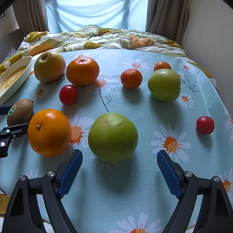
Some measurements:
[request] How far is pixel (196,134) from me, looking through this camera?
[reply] Around 14.1 centimeters.
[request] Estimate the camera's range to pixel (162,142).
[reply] Around 13.7 centimeters.
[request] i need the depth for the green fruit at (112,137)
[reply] Around 9.2 centimeters.
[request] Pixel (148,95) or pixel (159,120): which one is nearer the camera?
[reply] Pixel (159,120).
